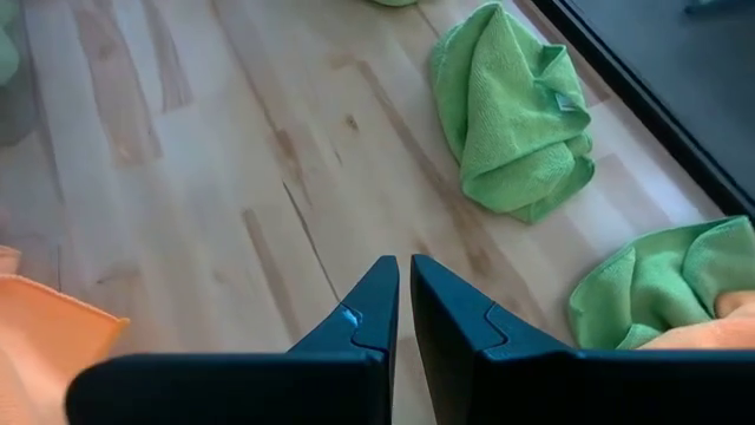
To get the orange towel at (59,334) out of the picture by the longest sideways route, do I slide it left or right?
Right
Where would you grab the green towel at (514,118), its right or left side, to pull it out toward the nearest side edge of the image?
Right
